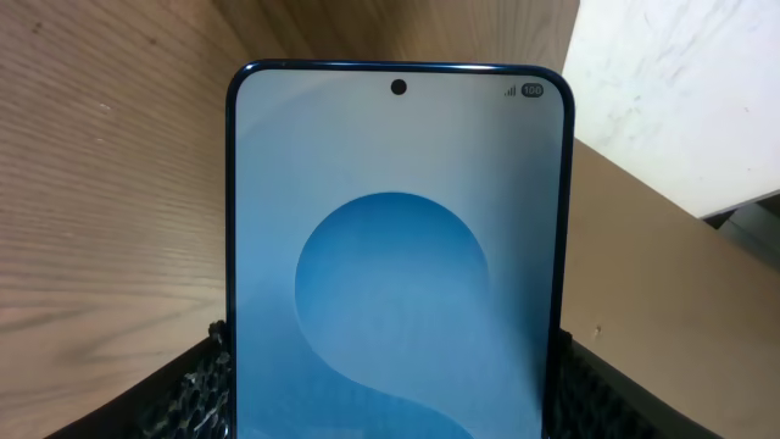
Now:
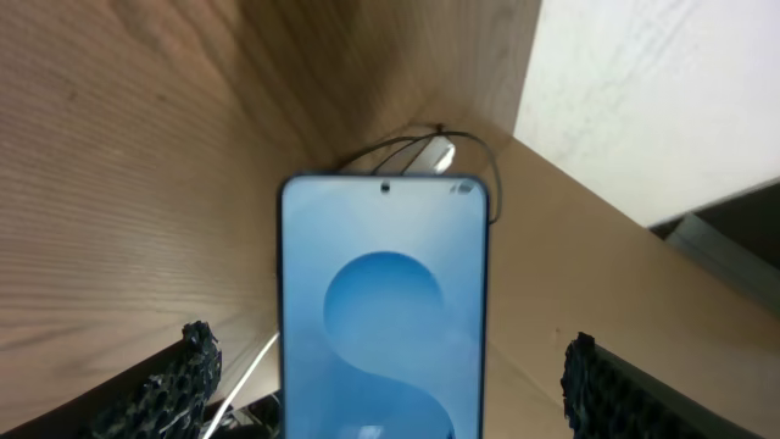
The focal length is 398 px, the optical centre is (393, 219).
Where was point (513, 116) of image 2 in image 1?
hidden
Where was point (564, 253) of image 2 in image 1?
[606, 244]
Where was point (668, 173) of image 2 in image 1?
[731, 155]
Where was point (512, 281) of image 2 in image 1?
hidden
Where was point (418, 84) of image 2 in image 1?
[452, 50]
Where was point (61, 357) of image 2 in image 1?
[62, 343]
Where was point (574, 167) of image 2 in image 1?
[618, 152]
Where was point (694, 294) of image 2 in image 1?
[755, 291]
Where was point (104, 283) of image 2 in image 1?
[102, 262]
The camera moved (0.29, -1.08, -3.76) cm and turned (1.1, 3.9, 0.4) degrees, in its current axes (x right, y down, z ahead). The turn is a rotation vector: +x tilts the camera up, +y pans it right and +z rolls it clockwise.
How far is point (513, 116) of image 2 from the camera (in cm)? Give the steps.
In image 1: hidden, so can't triangulate
Estimated depth ≈ 86.5 cm
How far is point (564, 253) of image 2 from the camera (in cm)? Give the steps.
In image 1: (606, 244)
Lens distortion: small
With the camera's turn undone = (606, 244) rotated by (-1.1, -3.9, -0.4) degrees = (573, 249)
Parallax in x = 573 - 564 = 9 px, too small to triangulate
Estimated depth ≈ 87.6 cm
